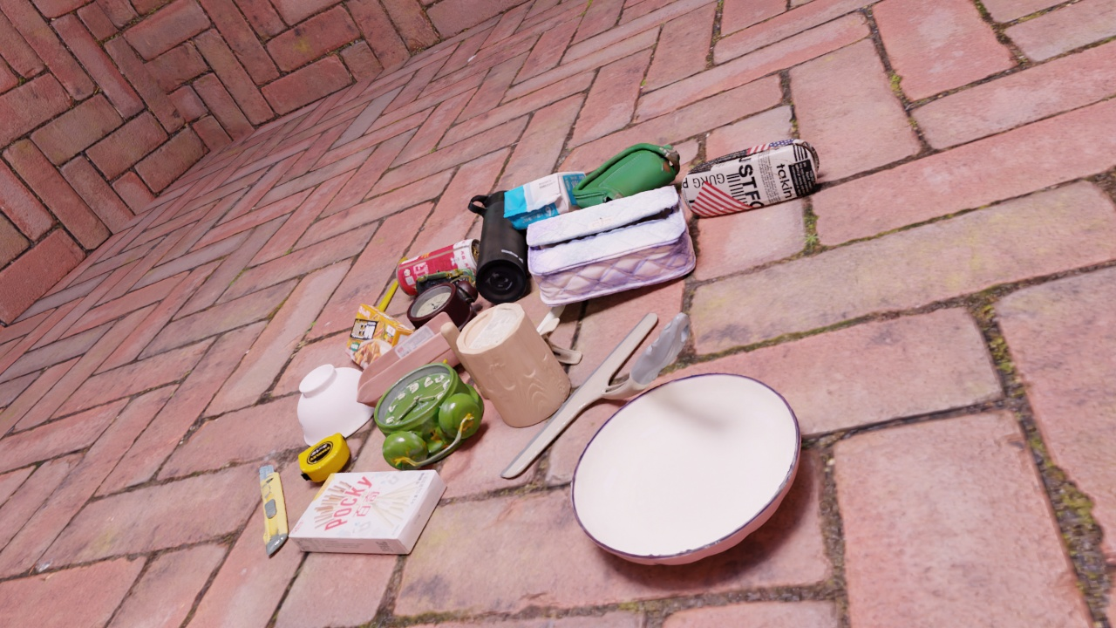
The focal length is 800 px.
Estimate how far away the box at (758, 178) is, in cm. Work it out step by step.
Edge pixels: (680, 195), (819, 160)
True span across the line of sight ≈ 17.3 cm
Span in the image = √((819 − 680)² + (195 − 160)²) = 143 px
Depth = focal length × true span ÷ span in the image = 800 × 17.3 ÷ 143 = 96.8 cm
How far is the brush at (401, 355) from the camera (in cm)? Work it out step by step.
Edge pixels: (356, 396), (451, 349)
True span across the line of sight ≈ 12.7 cm
Span in the image = √((451 − 356)² + (396 − 349)²) = 106 px
Depth = focal length × true span ÷ span in the image = 800 × 12.7 ÷ 106 = 95.8 cm
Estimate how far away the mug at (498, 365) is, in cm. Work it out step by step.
Edge pixels: (478, 313), (548, 417)
True span across the line of sight ≈ 13.2 cm
Span in the image = √((548 − 478)² + (417 − 313)²) = 125 px
Depth = focal length × true span ÷ span in the image = 800 × 13.2 ÷ 125 = 84.5 cm
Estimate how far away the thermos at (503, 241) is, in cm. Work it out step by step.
Edge pixels: (493, 192), (505, 302)
True span across the line of sight ≈ 15.7 cm
Span in the image = √((505 − 493)² + (302 − 192)²) = 111 px
Depth = focal length × true span ÷ span in the image = 800 × 15.7 ÷ 111 = 113.2 cm
